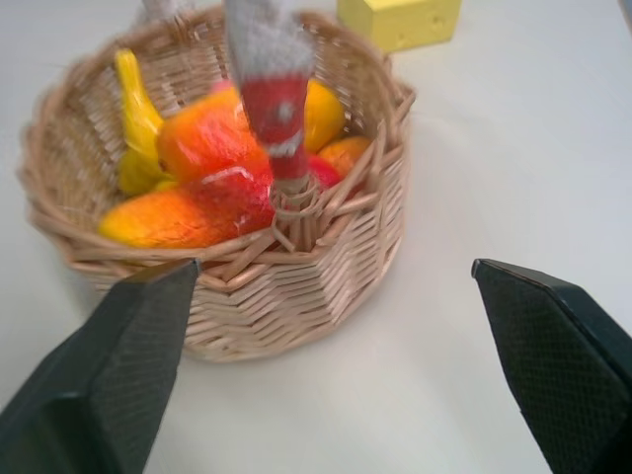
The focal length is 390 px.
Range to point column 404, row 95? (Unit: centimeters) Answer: 20.0 cm
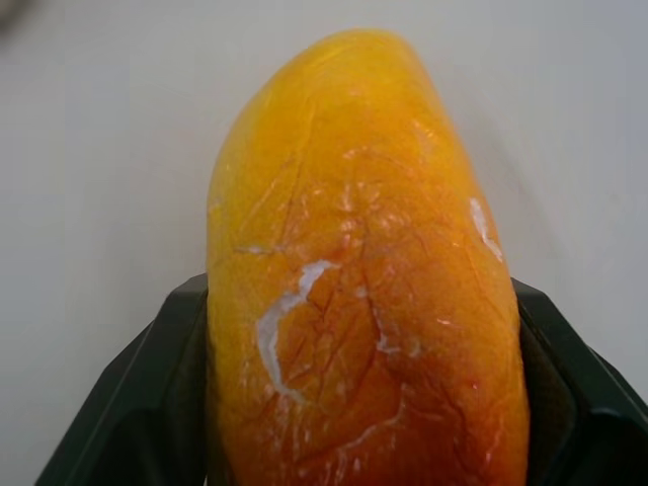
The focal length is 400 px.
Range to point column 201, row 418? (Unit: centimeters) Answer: 6.4 cm
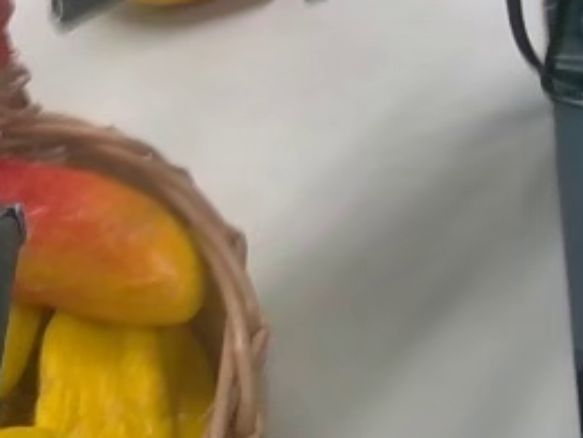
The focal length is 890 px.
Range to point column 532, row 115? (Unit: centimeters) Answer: 43.3 cm
